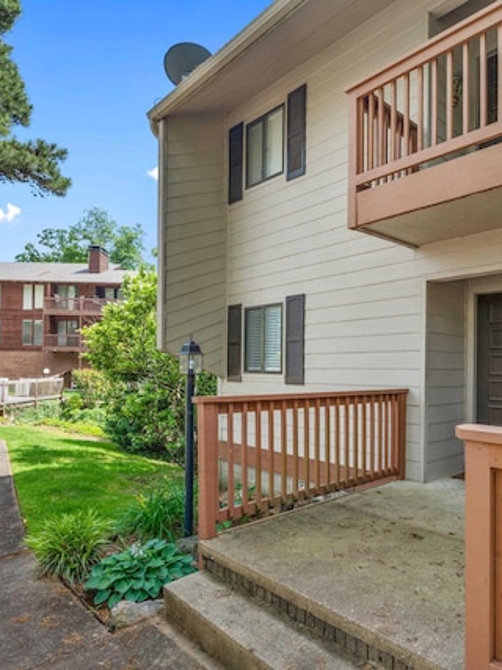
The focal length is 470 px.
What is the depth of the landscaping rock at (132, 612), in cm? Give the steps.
Endpoints: (108, 619), (163, 603)
Real size ≈ 37.2 cm
Apparent size = sqrt((163 - 108)^2 + (619 - 603)^2) = 57 px
Depth = focal length * real size / apparent size = 470 * 37.2 / 57 = 306.7 cm
